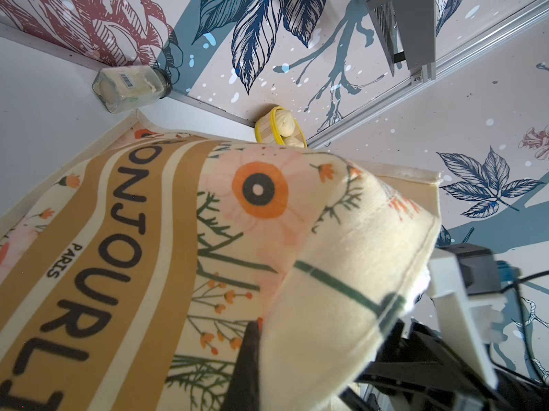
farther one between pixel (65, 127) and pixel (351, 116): pixel (351, 116)
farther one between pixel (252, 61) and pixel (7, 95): pixel (252, 61)
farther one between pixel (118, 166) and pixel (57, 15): pixel (57, 15)
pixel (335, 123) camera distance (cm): 87.8
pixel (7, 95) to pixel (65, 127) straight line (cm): 5.3
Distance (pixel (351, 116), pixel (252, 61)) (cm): 49.3
